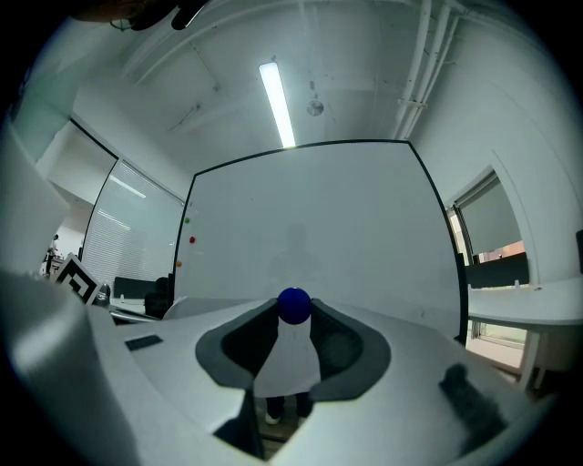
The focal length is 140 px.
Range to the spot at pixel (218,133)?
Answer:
Approx. 2.09 meters
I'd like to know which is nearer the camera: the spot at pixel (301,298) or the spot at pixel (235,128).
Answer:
The spot at pixel (301,298)
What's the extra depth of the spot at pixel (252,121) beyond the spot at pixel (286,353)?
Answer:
Approx. 1.65 meters
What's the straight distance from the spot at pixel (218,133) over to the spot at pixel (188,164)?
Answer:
Approx. 0.84 meters
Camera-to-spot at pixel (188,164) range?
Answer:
Approx. 2.15 meters
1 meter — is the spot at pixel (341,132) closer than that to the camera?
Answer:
No
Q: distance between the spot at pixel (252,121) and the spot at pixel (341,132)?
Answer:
Approx. 1.61 meters
